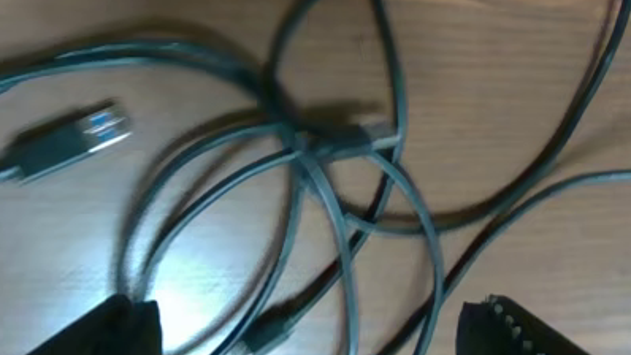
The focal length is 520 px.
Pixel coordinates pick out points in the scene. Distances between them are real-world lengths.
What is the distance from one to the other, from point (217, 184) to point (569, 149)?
0.17 metres

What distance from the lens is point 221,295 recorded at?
0.21 m

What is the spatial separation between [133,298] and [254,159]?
72 millimetres

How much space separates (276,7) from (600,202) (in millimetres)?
187

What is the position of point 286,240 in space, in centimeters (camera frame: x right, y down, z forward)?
(-1.2, 2.5, 21.4)

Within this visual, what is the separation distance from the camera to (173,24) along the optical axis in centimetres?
18.8

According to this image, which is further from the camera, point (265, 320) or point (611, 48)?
point (611, 48)

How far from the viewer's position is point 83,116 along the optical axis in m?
0.19

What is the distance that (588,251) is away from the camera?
0.26 meters

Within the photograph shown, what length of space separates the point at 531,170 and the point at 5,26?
227 mm

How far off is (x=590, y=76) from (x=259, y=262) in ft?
0.59

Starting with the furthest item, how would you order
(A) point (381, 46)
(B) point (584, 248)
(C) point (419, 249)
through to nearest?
(B) point (584, 248) → (C) point (419, 249) → (A) point (381, 46)

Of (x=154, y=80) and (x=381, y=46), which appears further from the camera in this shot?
(x=381, y=46)

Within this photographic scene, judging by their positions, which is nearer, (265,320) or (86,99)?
(86,99)

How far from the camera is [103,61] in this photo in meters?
0.18

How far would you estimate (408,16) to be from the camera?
0.21 meters

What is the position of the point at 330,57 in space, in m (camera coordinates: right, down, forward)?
(0.006, -0.049, 0.208)

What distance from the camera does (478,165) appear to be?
0.24 meters

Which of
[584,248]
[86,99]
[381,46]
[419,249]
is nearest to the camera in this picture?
[86,99]

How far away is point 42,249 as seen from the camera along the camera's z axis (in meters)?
0.19

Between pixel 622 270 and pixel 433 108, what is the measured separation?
0.14 metres

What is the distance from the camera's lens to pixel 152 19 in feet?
0.61

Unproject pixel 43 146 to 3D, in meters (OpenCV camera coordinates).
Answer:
(-0.096, -0.011, 0.180)
